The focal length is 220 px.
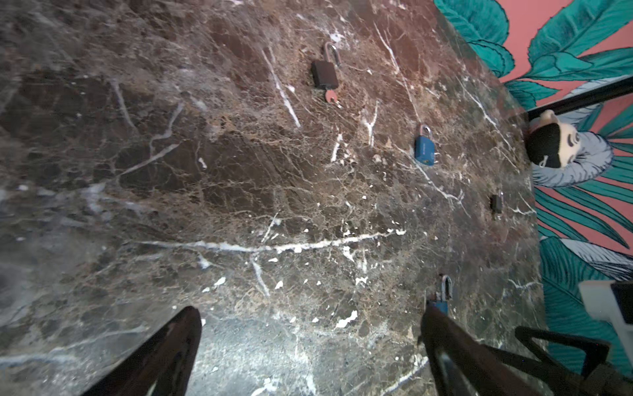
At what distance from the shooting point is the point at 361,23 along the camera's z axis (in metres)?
0.330

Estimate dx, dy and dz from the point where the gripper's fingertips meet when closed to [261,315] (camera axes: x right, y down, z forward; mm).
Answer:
(-43, 55, 107)

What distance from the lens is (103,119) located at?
16.3cm

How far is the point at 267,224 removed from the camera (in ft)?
0.707

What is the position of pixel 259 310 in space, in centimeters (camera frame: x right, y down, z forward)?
(-4.5, 10.1, 20.2)

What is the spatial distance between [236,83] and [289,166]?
0.092 meters

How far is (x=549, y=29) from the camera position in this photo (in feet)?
1.669

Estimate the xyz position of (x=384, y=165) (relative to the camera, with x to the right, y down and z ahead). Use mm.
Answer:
(105, -34, 315)

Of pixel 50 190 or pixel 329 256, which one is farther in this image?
pixel 329 256

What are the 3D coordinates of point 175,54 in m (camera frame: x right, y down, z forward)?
(-0.117, -0.111, 0.194)

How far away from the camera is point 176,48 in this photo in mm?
195

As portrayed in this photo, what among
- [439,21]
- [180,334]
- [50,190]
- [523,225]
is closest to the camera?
[180,334]

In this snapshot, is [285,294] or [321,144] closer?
[285,294]

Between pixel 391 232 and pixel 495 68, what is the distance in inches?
24.67

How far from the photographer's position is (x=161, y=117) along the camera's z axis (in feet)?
0.597

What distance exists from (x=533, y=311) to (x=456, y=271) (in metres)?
0.327

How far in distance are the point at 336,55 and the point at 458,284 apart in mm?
387

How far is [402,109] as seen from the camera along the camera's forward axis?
13.99 inches

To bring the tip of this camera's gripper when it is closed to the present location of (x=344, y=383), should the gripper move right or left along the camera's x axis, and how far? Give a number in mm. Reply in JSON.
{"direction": "right", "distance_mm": 38}

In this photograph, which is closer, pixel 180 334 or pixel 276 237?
pixel 180 334

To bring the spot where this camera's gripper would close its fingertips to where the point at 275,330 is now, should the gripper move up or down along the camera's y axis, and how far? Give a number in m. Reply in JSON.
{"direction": "down", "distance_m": 0.070}

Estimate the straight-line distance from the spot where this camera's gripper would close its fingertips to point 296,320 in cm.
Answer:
14.2

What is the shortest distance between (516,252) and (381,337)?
1.488 ft

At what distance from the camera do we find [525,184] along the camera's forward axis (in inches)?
23.44

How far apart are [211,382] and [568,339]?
0.386 m

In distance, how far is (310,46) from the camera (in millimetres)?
273

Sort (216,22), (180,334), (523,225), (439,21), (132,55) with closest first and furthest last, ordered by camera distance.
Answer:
(180,334) → (132,55) → (216,22) → (439,21) → (523,225)
